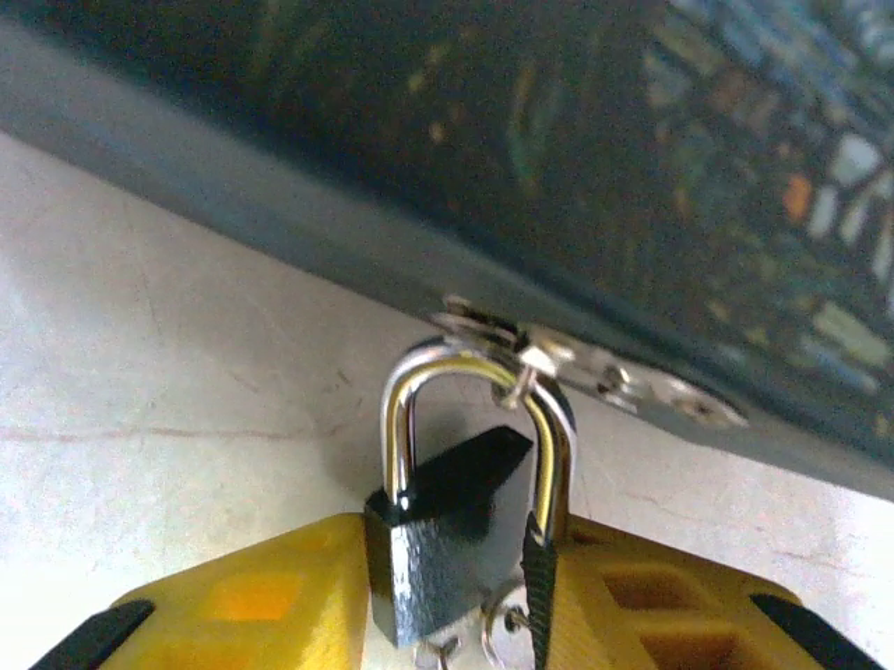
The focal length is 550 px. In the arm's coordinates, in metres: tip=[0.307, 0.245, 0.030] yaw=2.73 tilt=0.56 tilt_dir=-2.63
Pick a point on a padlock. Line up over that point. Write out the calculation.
Padlock: at (444, 519)
Where the gripper would land: (449, 543)
Offset right in the picture ≈ -0.004 m
Offset up in the picture ≈ 0.008 m
Picture right, in the arm's axes = (cos(yaw), sin(yaw)) = (cos(2.73), sin(2.73)) = (-0.916, 0.400)
Picture up, in the arm's axes = (-sin(yaw), cos(yaw)) = (-0.400, -0.916)
Move = offset right × picture right + offset up × picture up = -0.004 × (-0.916, 0.400) + 0.008 × (-0.400, -0.916) = (0.000, -0.009) m
Goal = tip + move = (0.307, 0.245) + (0.000, -0.009) = (0.307, 0.236) m
Distance to move = √(0.000² + (-0.009)²) = 0.009 m
Lined up to begin with (within 0.02 m)? 0.009 < 0.02, so yes
